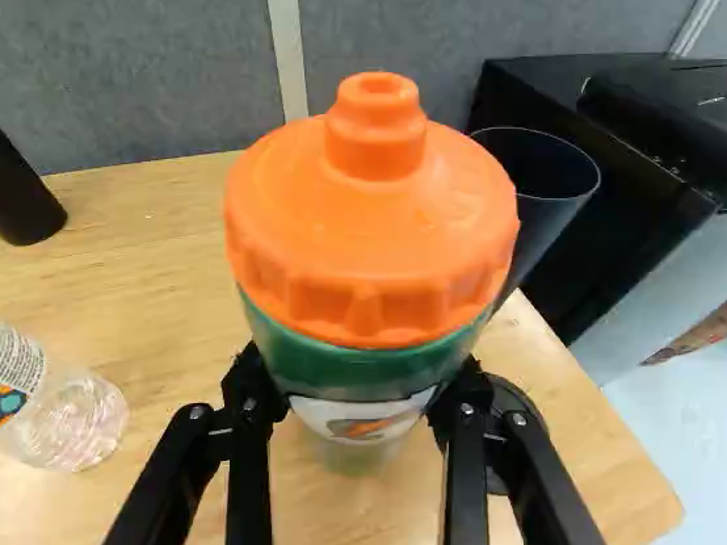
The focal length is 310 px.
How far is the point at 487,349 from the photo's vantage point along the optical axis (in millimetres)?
295

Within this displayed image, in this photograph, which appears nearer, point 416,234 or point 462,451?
point 416,234

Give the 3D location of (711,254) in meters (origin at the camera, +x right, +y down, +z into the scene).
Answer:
(0.427, -0.022, 0.382)

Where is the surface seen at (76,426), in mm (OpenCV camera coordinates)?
(-180, 97, 189)

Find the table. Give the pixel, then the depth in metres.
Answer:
[186, 275], 0.334 metres

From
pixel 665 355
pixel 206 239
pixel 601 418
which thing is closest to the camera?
pixel 601 418

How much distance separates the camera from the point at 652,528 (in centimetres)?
21.0

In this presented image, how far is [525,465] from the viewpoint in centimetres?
10.7

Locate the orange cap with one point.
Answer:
[373, 230]

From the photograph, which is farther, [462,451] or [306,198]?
[462,451]

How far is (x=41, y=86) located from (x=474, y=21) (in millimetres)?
638

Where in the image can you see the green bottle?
[365, 370]

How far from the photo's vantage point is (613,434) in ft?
0.824

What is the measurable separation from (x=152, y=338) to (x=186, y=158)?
319mm

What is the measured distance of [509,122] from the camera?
20.58 inches

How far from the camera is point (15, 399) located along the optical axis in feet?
0.492

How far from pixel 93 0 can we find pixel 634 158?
25.86 inches

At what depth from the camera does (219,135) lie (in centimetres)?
51.2

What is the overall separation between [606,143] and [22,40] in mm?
721

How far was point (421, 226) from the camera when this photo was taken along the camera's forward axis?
0.191 feet
